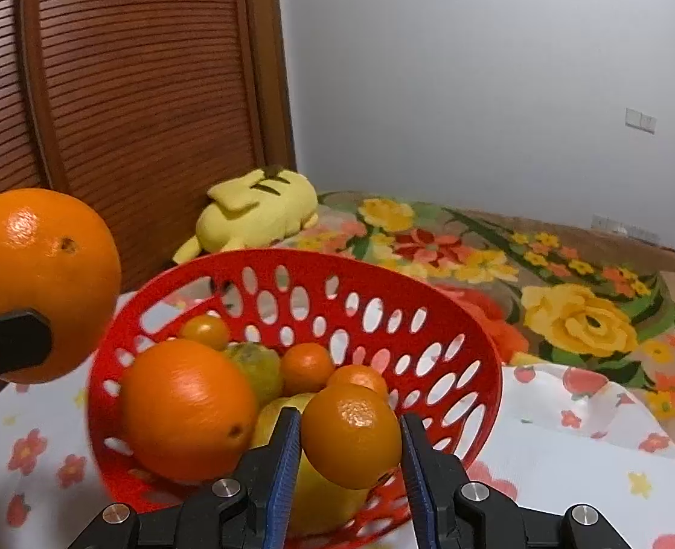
Which object, the small mandarin near 353,436 or the white strawberry-print cloth near 570,496, has more distance to the camera?
white strawberry-print cloth

If I'm looking through this camera, how far away is the point at 410,138, in inches? Digits only.
76.8

Find the distance between the slatted wooden door near 130,104 and the camera. [inches] Digits only.
29.4

In this image, is the point at 572,73 over 29 inches away from the camera?
Yes

What is the distance between the white strawberry-print cloth near 570,496 and the basket near 299,261, measured point to point, in inches? Digits only.
10.8

Judging from the image, how far is the floral blanket near 570,321 from the small mandarin near 353,436, in inches? Digits only.
32.9

Which is nearer in depth, the yellow fruit near 311,496 or the floral blanket near 570,321?
yellow fruit

Quick one: depth of the basket near 299,261, in inches? Digits only.
11.8

